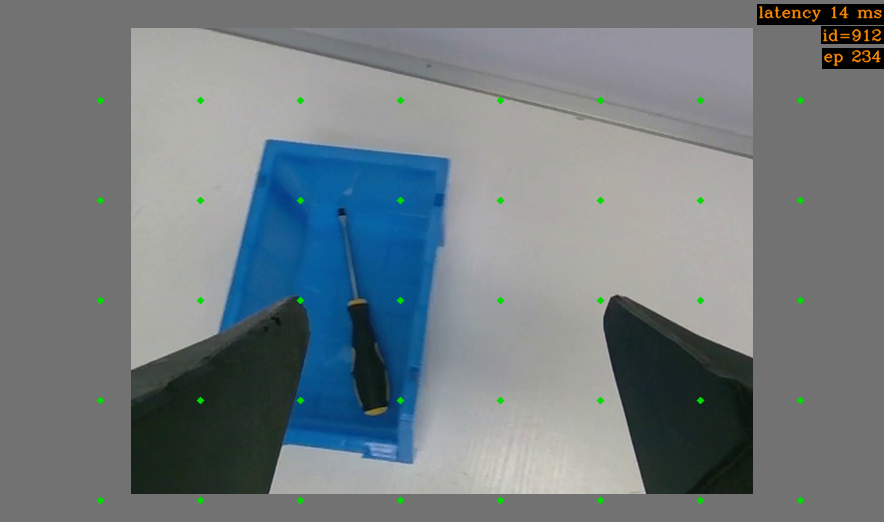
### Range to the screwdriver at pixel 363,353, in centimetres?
Around 46 centimetres

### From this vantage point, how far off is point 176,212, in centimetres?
Around 52 centimetres

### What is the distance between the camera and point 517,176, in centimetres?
Around 53 centimetres

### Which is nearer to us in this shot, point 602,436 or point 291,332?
Point 291,332

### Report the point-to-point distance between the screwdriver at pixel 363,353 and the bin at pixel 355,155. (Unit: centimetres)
Around 17 centimetres

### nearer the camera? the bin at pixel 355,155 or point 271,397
Point 271,397

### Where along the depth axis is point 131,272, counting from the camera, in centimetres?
Around 51 centimetres

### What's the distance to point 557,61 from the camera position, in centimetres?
Around 51 centimetres

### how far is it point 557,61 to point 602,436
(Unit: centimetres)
Around 36 centimetres

